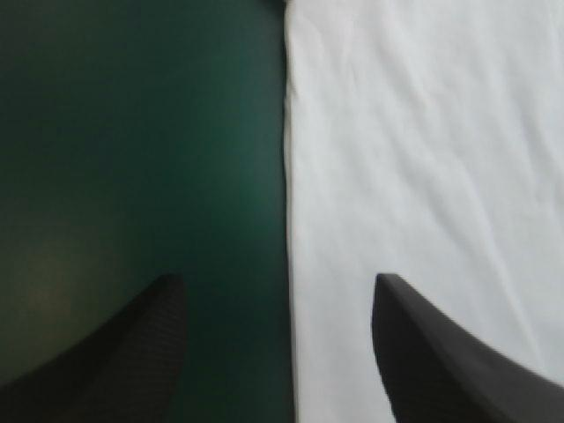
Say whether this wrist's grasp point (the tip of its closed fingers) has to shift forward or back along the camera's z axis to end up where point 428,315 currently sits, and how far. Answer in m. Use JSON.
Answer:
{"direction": "back", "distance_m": 0.027}

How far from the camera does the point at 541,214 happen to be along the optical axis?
18.3 centimetres

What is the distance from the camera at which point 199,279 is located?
17.3 centimetres

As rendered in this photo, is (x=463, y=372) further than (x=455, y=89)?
No

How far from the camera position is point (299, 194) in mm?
177

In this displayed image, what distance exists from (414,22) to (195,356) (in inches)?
6.51

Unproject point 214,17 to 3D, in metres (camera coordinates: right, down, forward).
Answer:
(-0.027, -0.072, 0.183)

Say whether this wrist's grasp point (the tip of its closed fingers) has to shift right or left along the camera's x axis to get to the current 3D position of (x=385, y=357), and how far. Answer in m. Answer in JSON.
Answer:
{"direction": "right", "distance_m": 0.025}

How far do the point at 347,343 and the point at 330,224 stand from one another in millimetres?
48

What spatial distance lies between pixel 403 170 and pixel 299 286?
64 millimetres

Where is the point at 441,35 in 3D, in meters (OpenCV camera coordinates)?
(0.070, -0.066, 0.189)

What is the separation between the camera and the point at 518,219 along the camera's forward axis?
7.19 inches

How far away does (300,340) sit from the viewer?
171mm

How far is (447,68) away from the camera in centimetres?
18.7

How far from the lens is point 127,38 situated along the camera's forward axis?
0.590 feet

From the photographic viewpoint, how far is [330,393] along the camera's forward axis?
172mm

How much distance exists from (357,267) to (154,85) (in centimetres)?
11.1

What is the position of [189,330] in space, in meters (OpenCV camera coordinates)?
(-0.035, 0.055, 0.171)

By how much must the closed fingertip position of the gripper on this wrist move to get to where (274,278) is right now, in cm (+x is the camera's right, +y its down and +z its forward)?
(-0.3, 0.4, 5.5)

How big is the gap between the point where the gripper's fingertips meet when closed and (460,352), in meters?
0.052

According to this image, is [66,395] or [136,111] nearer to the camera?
[66,395]

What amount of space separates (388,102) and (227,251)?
0.297 ft

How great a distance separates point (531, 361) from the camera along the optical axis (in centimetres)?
17.8

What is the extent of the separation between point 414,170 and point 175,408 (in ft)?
0.437
